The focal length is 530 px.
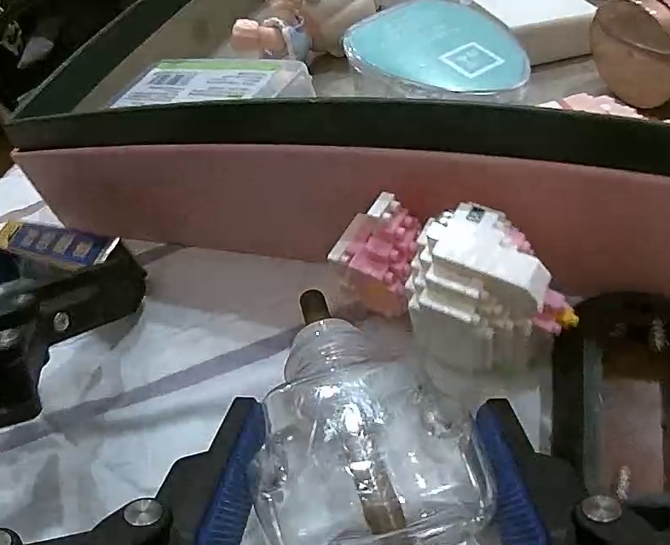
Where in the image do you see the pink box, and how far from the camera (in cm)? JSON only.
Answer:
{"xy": [264, 203], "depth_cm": 15.0}

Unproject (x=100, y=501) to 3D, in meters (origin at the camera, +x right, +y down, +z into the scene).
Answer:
(-0.066, 0.063, 0.125)

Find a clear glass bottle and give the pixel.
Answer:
(370, 464)

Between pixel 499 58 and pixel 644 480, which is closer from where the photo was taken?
pixel 644 480

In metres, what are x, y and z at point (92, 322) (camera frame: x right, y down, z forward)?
(-0.069, 0.014, 0.139)

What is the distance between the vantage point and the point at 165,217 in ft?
0.571

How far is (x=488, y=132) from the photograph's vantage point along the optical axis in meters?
0.106

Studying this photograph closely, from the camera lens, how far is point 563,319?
4.37 inches

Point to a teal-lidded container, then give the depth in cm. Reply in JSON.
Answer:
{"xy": [434, 50], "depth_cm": 16.1}

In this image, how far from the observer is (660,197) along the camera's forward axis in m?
0.098

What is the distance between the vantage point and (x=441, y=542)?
0.093 m

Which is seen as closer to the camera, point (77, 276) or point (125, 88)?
point (77, 276)

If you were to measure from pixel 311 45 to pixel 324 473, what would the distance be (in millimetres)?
193

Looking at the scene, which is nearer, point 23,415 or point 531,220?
point 23,415

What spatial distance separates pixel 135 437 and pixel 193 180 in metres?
0.077

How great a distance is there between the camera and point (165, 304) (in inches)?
6.59

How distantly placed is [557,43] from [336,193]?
0.132 meters

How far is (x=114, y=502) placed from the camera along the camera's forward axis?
0.409ft

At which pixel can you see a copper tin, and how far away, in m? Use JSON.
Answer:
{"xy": [668, 37], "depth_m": 0.144}

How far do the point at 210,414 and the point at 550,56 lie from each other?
189mm

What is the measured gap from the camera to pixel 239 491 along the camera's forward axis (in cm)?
9.1
